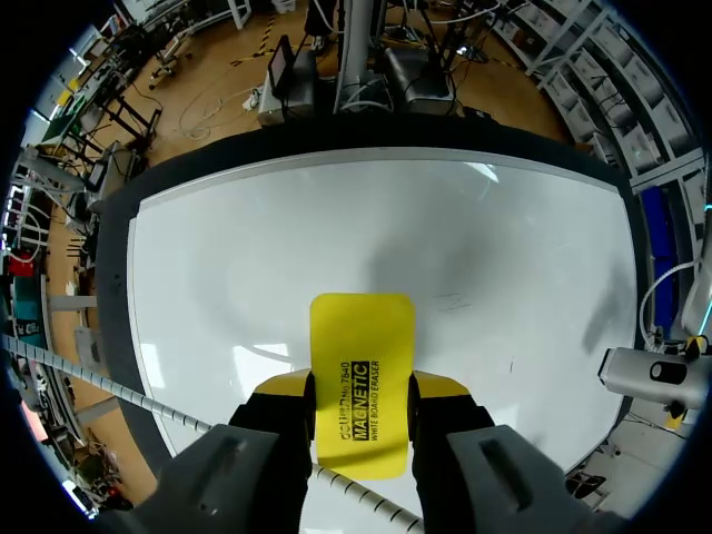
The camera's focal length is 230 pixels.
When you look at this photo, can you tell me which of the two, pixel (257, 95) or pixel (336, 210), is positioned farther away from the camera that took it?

pixel (257, 95)

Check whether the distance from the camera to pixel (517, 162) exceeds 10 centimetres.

yes

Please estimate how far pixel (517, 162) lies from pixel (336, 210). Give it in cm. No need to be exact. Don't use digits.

twenty-three centimetres

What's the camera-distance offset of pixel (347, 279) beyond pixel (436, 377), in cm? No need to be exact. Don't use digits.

eleven centimetres

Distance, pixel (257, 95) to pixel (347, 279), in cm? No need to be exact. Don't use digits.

one hundred forty-two centimetres

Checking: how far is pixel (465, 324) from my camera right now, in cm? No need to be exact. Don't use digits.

twenty centimetres

